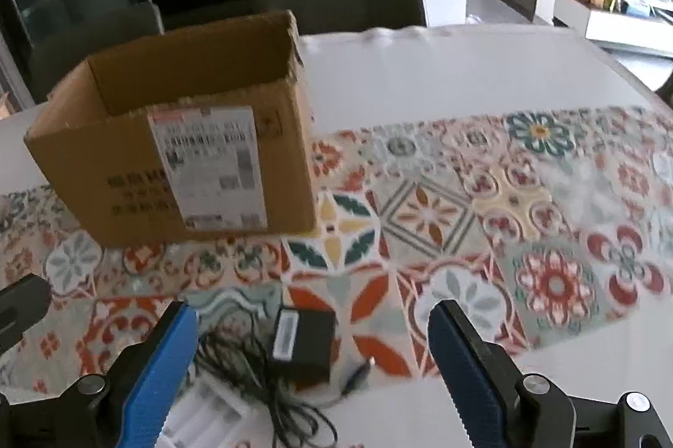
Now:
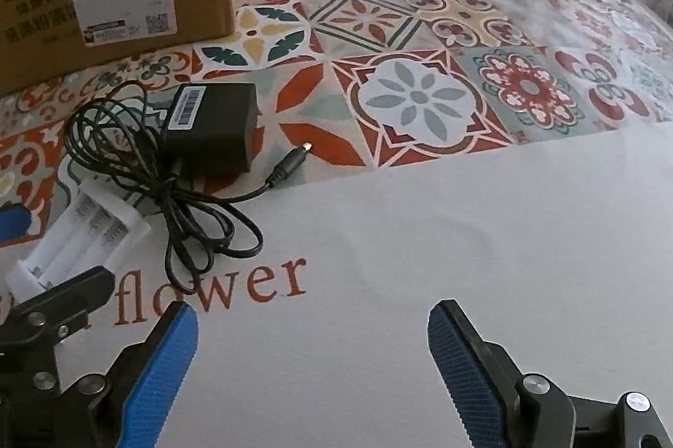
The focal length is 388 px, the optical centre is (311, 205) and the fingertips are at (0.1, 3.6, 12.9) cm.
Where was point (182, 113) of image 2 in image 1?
[283, 341]
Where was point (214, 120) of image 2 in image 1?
[307, 351]
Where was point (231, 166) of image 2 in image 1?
[316, 377]
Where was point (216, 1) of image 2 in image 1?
[302, 208]
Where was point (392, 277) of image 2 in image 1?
out of view
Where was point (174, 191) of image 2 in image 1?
[279, 399]
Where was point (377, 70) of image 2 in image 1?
[432, 281]
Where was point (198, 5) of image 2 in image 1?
[286, 211]
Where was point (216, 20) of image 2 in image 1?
[301, 222]
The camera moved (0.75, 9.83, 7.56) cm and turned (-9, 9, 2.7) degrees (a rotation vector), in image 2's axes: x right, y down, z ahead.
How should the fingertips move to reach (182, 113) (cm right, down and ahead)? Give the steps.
Match in image 1: (283, 341)
Lens distortion: too large to triangulate
Estimated depth: about 17.7 cm
Right of the camera: about -6.3 cm
Down from the camera: about -4.5 cm
From the fingertips = (right, down, depth) - fingertips = (-6.3, -4.5, 17.7) - (0.1, 3.6, 12.9) = (-6.4, -8.1, 4.8) cm
Between the fingers? no
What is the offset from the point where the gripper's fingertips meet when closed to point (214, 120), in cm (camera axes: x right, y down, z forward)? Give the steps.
Match in image 1: (307, 351)
Lens distortion: too large to triangulate
Estimated depth: about 17.5 cm
Right of the camera: about -4.6 cm
Down from the camera: about -4.0 cm
From the fingertips = (right, down, depth) - fingertips = (-4.6, -4.0, 17.5) - (0.1, 3.6, 12.9) = (-4.7, -7.6, 4.6) cm
Between the fingers? no
